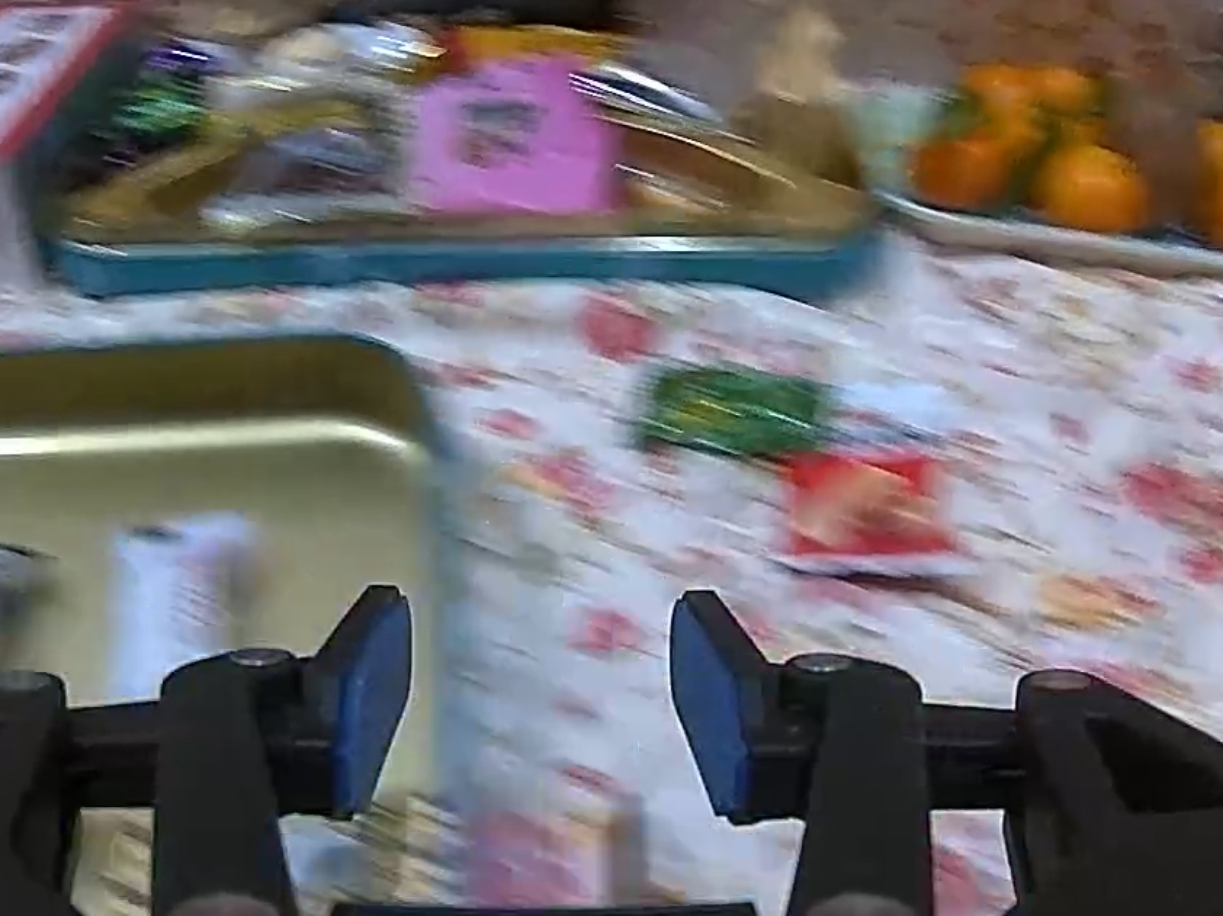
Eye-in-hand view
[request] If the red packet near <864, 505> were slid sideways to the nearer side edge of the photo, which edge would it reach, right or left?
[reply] right
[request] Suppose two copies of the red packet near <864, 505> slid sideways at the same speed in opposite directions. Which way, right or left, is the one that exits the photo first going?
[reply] right
